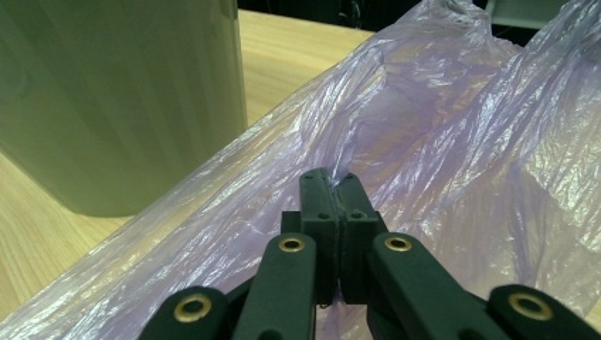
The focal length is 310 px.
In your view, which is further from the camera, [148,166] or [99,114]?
[148,166]

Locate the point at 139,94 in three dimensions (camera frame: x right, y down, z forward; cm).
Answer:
(-8.3, -3.9, 15.8)

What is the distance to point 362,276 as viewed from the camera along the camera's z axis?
0.079 m

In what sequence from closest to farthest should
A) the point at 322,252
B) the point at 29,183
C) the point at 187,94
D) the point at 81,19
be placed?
the point at 322,252, the point at 81,19, the point at 187,94, the point at 29,183

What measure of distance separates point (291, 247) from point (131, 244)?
0.520 feet

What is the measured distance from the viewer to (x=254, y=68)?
37.5cm

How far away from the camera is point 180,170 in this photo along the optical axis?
205 mm

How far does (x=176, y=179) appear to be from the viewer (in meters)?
0.207

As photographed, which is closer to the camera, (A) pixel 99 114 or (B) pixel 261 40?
(A) pixel 99 114

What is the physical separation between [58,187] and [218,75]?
0.124m

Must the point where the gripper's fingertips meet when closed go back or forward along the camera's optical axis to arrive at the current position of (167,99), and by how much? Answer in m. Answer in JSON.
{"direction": "forward", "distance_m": 0.057}

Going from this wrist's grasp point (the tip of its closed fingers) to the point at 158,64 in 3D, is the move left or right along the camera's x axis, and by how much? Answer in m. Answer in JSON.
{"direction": "left", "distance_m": 0.080}

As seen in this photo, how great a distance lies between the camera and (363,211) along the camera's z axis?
0.081m

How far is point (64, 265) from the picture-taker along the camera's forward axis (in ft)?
0.597

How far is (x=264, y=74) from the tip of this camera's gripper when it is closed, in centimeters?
27.9

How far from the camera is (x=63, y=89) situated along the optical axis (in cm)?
14.3

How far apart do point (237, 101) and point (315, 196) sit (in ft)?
0.502

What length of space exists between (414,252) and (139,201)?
18.9cm

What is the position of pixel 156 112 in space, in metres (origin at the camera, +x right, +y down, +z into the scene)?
(-0.079, -0.032, 0.169)

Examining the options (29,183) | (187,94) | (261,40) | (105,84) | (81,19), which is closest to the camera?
(81,19)

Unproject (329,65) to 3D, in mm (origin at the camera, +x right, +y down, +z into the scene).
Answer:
(36, -125, 370)

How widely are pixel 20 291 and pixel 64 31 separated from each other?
0.145 m

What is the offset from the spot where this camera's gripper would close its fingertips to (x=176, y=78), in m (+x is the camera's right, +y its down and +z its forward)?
(-0.075, -0.056, 0.053)

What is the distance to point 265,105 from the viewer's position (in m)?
0.306

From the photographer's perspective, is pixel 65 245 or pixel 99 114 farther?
pixel 65 245

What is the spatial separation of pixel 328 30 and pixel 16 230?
1.400 feet

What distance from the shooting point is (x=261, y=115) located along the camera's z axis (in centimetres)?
29.3
